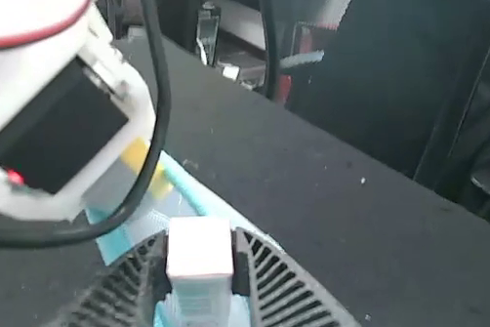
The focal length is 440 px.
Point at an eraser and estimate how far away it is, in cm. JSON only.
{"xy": [200, 279], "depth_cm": 11.9}
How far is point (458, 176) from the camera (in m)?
0.730
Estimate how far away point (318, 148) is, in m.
0.482
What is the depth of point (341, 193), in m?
0.424
